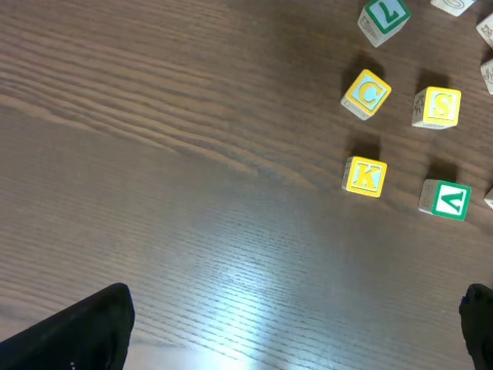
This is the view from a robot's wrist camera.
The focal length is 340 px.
[request] I'd like to know the width of the yellowish cube near (x=366, y=170). Measure in centimetres. Answer in JSON.
[reply] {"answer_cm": 3.3}
[request] Looking at this photo, what's the depth of the yellowish cube near (x=366, y=170)? Measure in centimetres. Answer in JSON.
[reply] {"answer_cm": 28.5}
